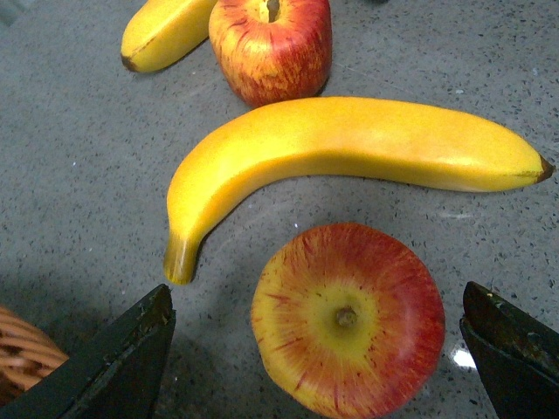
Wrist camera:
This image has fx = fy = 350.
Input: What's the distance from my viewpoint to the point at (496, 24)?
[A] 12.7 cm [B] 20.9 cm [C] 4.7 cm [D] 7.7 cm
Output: B
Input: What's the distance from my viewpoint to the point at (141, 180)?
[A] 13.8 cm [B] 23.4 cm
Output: B
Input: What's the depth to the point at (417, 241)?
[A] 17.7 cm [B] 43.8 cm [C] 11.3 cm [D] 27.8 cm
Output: A
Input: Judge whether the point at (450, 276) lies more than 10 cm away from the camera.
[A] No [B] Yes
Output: B
